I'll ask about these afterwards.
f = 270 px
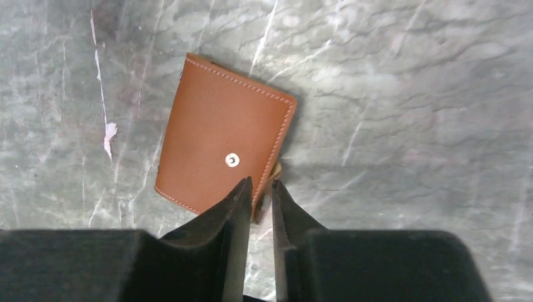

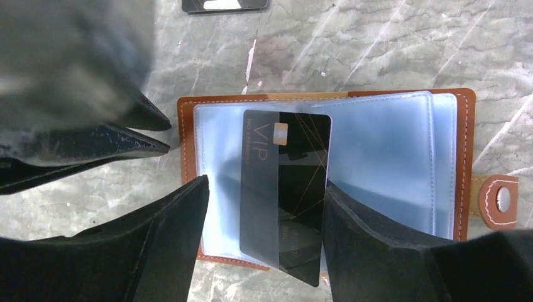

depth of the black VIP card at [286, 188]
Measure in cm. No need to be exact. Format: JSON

{"result_cm": 14}

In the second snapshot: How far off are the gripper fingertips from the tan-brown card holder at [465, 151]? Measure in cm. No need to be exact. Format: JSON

{"result_cm": 11}

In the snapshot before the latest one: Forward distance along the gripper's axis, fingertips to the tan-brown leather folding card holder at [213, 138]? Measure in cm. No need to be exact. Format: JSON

{"result_cm": 4}

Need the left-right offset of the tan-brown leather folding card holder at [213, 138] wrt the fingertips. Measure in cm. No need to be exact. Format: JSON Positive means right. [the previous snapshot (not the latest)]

{"right_cm": -3}

